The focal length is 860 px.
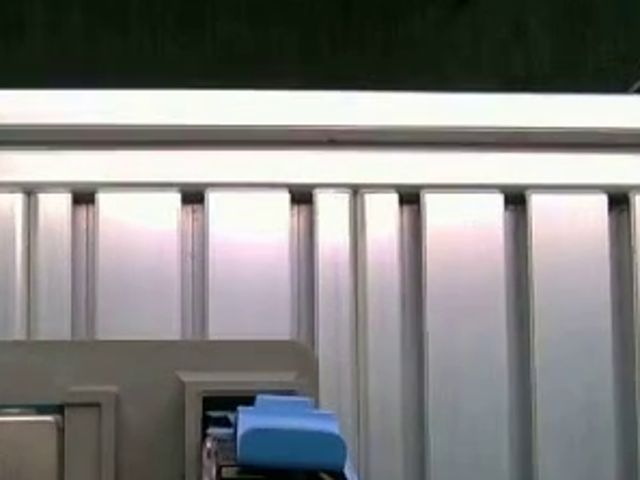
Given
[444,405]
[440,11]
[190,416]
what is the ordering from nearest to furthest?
[190,416] → [444,405] → [440,11]

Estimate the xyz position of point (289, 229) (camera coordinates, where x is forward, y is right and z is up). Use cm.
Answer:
(31.4, -1.1, 0.3)

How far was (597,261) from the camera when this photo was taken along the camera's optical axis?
0.33 meters

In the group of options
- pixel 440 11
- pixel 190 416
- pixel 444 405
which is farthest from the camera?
pixel 440 11

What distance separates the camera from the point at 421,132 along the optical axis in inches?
12.89

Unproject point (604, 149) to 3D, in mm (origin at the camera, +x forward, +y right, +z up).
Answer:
(343, 107, 33)

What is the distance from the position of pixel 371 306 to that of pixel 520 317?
57 millimetres

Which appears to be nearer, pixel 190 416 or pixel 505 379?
pixel 190 416

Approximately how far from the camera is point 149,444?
284 millimetres

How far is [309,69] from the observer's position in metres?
1.19

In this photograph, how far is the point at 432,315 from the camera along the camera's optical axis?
0.32 metres

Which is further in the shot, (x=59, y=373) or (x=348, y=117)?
(x=348, y=117)

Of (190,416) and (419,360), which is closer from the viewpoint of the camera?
(190,416)

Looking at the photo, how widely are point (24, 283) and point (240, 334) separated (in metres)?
0.08

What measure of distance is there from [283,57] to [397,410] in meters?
0.93

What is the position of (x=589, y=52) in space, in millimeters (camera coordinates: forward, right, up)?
(1260, 367, 254)

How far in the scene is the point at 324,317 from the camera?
1.020 ft

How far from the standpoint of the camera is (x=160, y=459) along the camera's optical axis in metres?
0.28

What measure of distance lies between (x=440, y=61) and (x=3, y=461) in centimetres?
103.9

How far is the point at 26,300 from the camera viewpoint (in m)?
0.29

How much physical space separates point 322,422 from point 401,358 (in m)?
0.18

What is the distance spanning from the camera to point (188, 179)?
310 mm

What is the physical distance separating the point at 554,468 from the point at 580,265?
7.5 centimetres
